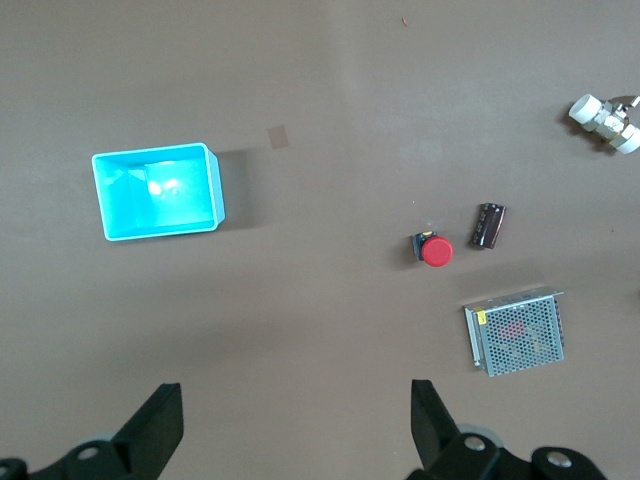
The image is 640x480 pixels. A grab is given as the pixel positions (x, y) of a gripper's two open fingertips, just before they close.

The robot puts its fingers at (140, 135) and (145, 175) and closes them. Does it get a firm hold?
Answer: Yes

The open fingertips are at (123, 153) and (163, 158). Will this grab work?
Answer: No

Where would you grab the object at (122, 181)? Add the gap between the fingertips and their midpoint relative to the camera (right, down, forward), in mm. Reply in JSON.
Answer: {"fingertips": [[157, 143], [160, 165]], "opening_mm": 28, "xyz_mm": [-212, -116, 499]}

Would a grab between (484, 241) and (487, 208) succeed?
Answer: No

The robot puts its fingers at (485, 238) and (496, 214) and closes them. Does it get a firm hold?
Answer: No

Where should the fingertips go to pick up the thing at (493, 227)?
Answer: [[463, 220], [507, 231]]

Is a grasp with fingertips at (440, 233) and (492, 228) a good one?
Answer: No

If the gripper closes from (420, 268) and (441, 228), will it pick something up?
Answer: Yes

